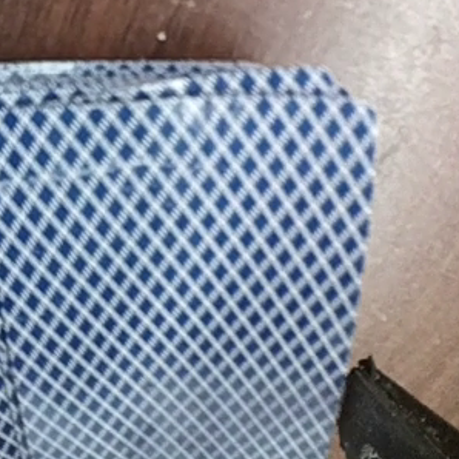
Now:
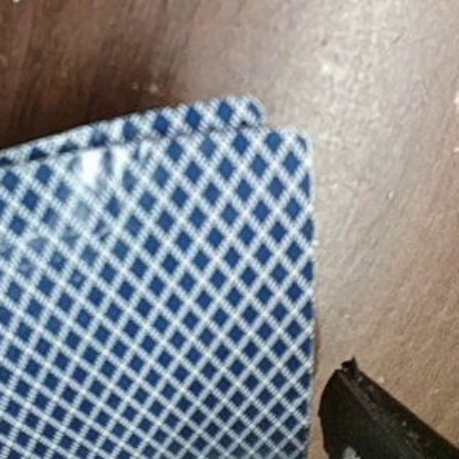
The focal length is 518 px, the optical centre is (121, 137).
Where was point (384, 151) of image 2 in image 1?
[398, 87]
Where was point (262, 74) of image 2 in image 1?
[288, 2]
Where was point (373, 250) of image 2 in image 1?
[383, 181]
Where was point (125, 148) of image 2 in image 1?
moved
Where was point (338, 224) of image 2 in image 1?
hidden
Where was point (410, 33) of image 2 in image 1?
out of view
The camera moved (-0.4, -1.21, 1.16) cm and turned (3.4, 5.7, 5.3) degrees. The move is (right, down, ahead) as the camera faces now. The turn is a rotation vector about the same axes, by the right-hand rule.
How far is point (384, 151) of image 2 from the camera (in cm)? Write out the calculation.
Match in image 1: (398, 87)
Lens distortion: too large to triangulate
Estimated depth: about 9.2 cm
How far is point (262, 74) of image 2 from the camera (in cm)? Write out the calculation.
Match in image 1: (288, 2)
Lens distortion: too large to triangulate
Estimated depth: about 8.8 cm
